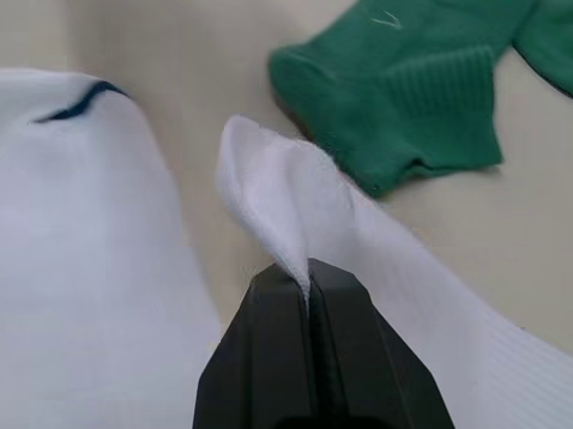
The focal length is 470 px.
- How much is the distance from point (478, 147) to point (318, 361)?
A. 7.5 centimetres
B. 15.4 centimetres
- B
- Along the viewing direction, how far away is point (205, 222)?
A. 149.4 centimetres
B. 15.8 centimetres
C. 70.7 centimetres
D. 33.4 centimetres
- B
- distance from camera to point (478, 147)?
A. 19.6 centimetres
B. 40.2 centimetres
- A
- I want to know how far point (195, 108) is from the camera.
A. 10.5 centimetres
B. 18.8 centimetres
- B
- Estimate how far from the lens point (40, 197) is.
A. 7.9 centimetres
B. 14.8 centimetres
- B
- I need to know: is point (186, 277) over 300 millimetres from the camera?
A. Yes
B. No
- B
